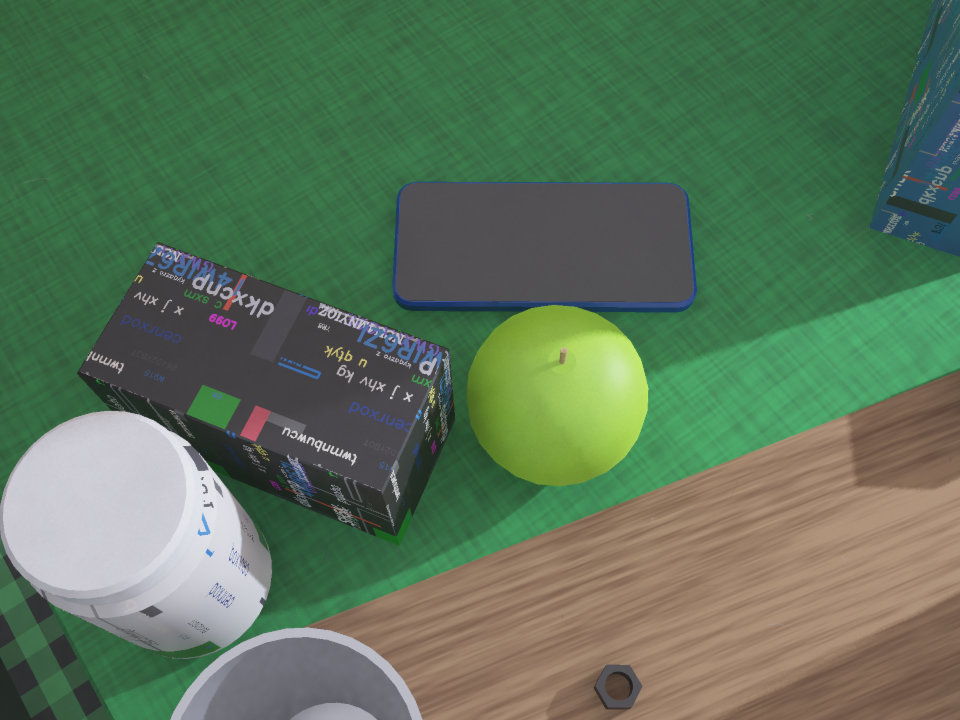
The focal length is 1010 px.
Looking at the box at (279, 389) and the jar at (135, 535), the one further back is the box.
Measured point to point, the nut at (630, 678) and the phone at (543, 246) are 199 mm apart.
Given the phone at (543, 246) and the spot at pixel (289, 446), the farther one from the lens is the phone at (543, 246).
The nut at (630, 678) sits 397 mm from the camera.
